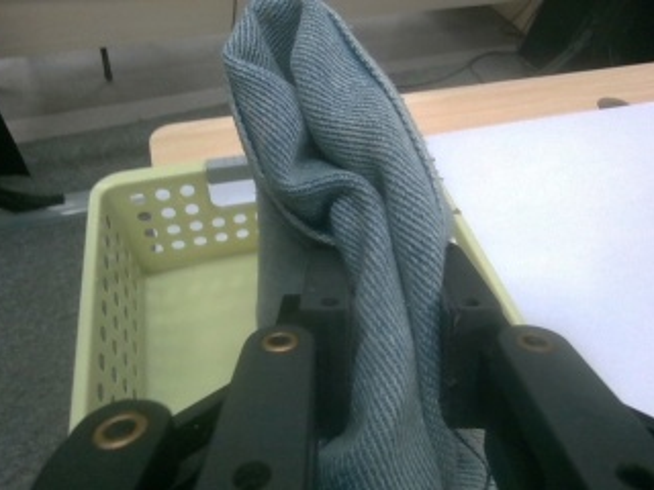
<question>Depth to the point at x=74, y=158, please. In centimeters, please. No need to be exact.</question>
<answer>133 centimeters</answer>
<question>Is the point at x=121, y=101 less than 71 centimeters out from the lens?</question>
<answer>no</answer>
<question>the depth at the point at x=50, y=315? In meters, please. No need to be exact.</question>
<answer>1.05 meters</answer>
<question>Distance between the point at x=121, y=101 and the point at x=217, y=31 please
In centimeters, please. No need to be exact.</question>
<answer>44 centimeters</answer>
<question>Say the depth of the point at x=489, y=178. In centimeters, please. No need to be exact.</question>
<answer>41 centimeters</answer>
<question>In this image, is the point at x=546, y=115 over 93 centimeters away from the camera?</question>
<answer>no</answer>
